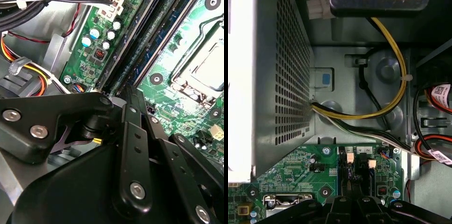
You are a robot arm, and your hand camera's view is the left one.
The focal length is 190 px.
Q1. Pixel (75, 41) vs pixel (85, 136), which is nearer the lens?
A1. pixel (85, 136)

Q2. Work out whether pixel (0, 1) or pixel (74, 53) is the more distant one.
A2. pixel (74, 53)

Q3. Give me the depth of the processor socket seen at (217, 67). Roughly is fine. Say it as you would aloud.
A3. seven inches

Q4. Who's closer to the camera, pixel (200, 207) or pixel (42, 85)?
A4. pixel (200, 207)

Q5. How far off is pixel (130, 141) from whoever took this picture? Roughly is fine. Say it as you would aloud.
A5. three inches

